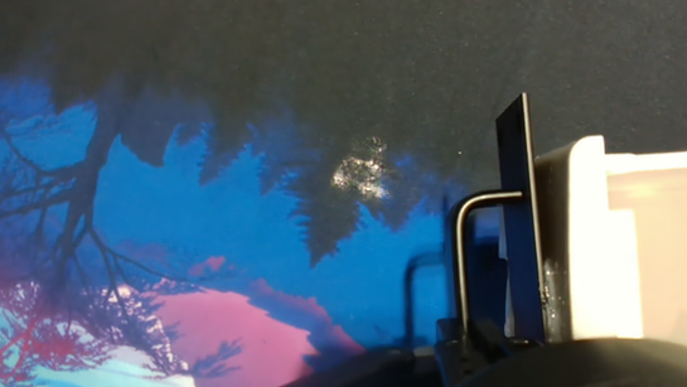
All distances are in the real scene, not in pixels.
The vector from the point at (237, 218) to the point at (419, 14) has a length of 18.5 cm.
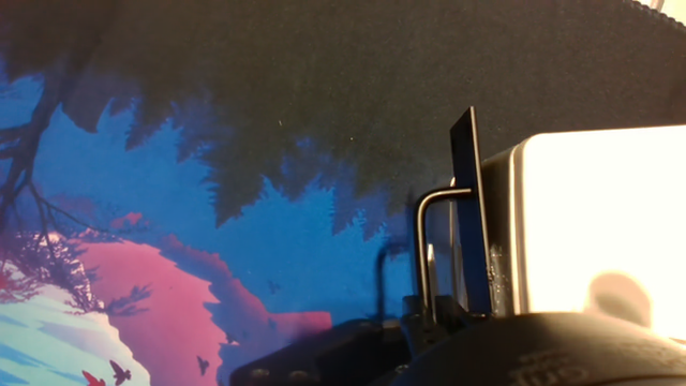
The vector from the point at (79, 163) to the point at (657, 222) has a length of 37.4 cm.
